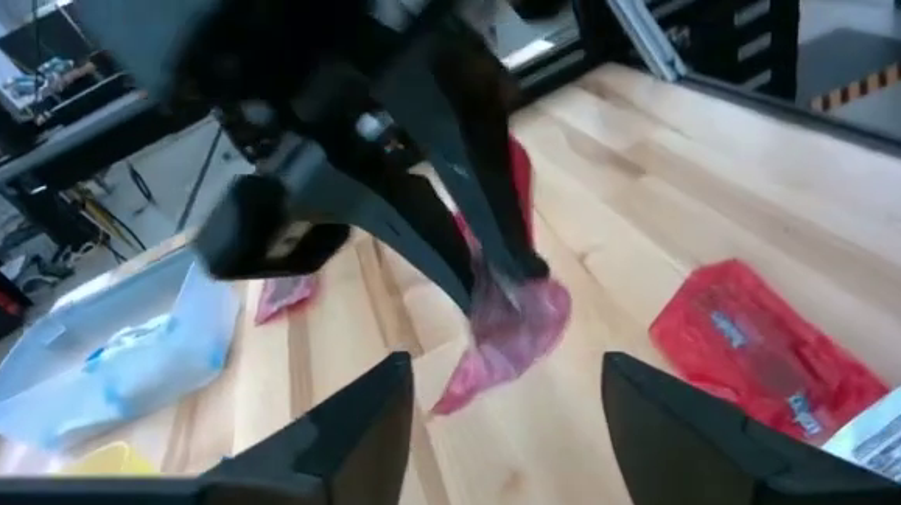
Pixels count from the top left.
Would a gripper starting at the right edge of the image have more or less risk of hitting the yellow bin at (111, 460) than one at the left edge?
[A] less [B] more
Answer:
[A] less
Splitting the image down the middle and listing items per half, on which half's list, left or right, does the yellow bin at (111, 460) not appear?
[A] right [B] left
Answer:
[A] right
